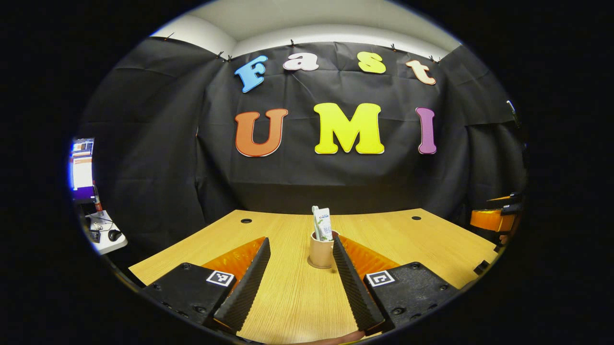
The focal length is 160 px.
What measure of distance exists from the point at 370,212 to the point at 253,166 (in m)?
0.655

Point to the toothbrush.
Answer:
(315, 211)

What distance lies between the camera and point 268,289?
23.9 cm

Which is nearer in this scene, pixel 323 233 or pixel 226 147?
pixel 323 233

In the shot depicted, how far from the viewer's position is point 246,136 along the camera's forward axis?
2.392 feet

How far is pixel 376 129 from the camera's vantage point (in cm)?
69.0

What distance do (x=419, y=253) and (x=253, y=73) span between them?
1289mm

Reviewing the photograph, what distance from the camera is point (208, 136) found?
67.1cm

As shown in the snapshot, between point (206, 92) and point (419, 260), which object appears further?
point (206, 92)

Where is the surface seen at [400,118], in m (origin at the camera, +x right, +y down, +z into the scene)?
(0.534, -0.370, 0.673)

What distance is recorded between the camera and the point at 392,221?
0.600m

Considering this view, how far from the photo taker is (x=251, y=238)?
471mm

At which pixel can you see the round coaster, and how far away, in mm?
[318, 264], 333 mm

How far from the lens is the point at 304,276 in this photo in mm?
292

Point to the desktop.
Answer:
[292, 307]

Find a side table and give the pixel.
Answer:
(102, 236)

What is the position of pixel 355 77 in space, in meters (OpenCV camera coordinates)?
(0.295, -0.654, 0.676)

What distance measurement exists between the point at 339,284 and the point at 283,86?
0.976m

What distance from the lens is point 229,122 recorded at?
0.723 meters

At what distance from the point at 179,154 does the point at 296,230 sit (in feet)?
2.385

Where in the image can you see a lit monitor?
(81, 167)
